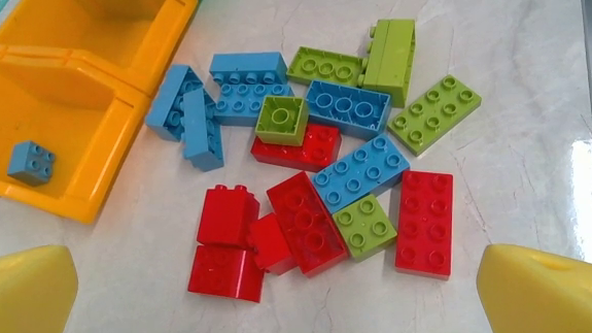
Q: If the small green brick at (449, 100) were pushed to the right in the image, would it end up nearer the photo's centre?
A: no
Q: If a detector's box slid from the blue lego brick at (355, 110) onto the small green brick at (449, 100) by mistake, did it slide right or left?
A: right
